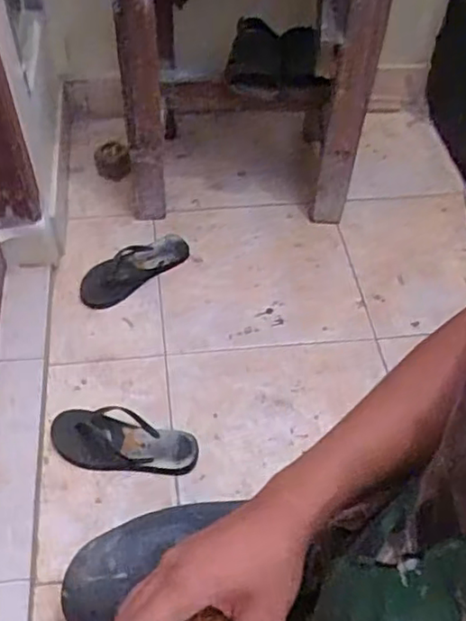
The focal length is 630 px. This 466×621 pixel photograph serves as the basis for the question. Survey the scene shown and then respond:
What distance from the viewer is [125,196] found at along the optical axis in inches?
57.64

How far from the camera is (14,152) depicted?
1110mm

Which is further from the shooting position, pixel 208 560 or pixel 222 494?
pixel 222 494

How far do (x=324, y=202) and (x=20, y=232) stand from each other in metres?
0.606

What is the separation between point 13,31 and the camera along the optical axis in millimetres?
1343

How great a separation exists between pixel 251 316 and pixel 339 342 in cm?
17.3

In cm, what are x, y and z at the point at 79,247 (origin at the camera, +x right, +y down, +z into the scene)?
(-32.6, -13.2, 133.9)

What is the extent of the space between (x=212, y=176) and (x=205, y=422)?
0.660 m

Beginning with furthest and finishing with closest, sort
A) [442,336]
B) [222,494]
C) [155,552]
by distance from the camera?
[222,494] > [155,552] > [442,336]

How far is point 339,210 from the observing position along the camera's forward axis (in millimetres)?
1409

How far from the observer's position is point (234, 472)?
1.015 meters

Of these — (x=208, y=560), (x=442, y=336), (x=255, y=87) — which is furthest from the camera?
(x=255, y=87)

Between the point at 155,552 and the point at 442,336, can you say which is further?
the point at 155,552

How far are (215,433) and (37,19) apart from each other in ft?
3.294

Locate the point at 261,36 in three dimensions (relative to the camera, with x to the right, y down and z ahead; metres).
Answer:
(0.057, -0.559, 1.350)

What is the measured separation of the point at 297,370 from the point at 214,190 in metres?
0.521

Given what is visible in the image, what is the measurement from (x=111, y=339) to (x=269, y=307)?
1.035 feet

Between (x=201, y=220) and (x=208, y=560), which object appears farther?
(x=201, y=220)

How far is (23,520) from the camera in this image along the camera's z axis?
3.102 ft

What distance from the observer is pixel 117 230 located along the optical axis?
1388 millimetres

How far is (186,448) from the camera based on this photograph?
1.023 m

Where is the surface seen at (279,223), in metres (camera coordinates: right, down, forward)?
(0.101, -0.187, 1.412)

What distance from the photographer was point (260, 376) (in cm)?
113.4
